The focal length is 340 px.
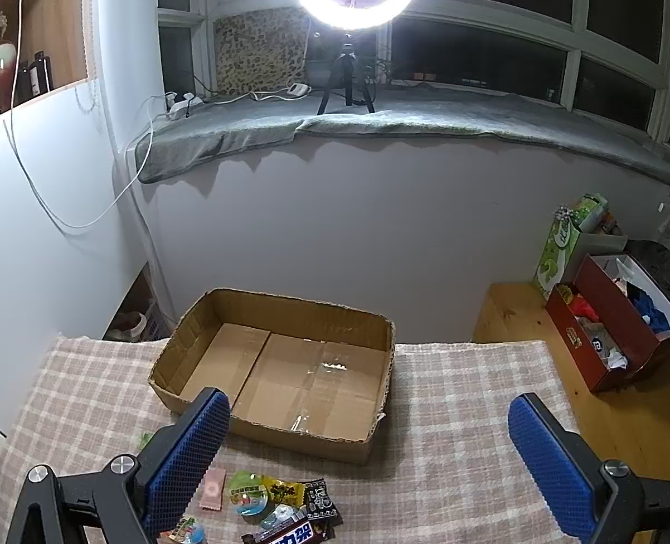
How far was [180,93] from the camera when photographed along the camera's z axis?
92.5 centimetres

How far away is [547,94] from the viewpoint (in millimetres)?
1225

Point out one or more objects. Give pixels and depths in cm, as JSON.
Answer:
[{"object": "small black packet", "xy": [320, 503], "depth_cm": 27.1}, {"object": "yellow packet", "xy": [284, 493], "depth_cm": 28.1}]

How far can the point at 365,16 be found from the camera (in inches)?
23.74

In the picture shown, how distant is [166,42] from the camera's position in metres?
0.905

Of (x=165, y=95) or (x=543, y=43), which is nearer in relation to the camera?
(x=165, y=95)

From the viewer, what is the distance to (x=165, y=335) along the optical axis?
99.2cm

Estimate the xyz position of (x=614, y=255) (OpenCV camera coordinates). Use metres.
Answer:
(0.737, -0.059, 0.691)

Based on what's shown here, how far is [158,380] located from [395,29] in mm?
1416

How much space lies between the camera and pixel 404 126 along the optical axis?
663 mm

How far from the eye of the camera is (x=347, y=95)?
0.797 metres

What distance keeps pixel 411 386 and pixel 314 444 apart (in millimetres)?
151

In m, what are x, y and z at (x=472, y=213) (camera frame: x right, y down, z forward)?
(0.333, -0.148, 0.783)

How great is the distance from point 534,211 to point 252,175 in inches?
27.47

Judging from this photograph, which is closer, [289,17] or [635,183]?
[635,183]

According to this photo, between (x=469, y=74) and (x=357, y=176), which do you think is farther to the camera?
(x=469, y=74)

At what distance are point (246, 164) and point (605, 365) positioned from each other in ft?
2.970

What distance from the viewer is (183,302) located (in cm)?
96.7
